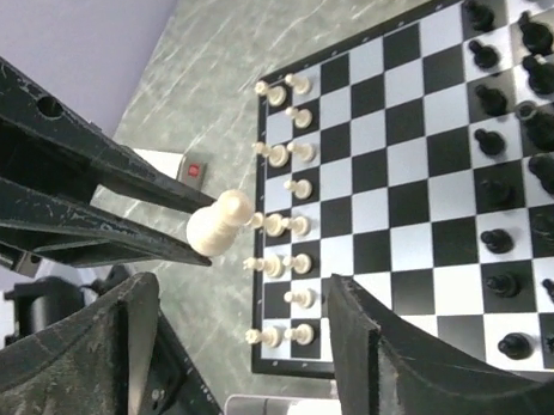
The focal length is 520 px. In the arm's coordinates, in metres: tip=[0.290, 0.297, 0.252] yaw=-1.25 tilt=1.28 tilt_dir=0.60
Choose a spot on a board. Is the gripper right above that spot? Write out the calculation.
Board: pixel (396, 209)
Going straight down, the gripper lands at: (521, 329)
Error right in the picture ≈ -0.073 m
Error up in the picture ≈ 0.090 m
Picture right, in the arm's axes = (cos(yaw), sin(yaw)) = (cos(-1.25), sin(-1.25)) = (0.315, -0.949)
Picture up, in the arm's axes = (-sin(yaw), cos(yaw)) = (0.949, 0.315)
Move = error right × picture right + error up × picture up = -0.073 × (0.315, -0.949) + 0.090 × (0.949, 0.315) = (0.062, 0.098) m
Target = tip + move = (0.290, 0.297) + (0.062, 0.098) = (0.352, 0.395) m
Distance to move = √(0.062² + 0.098²) = 0.116 m
Lined up (within 0.02 m)? 0.116 ≥ 0.02, so no
